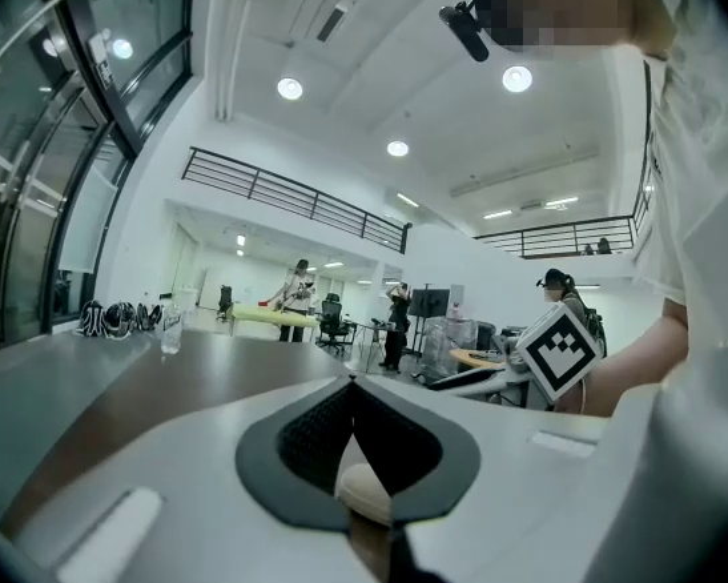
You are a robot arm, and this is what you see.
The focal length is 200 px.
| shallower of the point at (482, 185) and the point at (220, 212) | the point at (220, 212) |
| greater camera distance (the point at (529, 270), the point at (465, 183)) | the point at (465, 183) |
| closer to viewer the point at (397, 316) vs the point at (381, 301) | the point at (397, 316) |
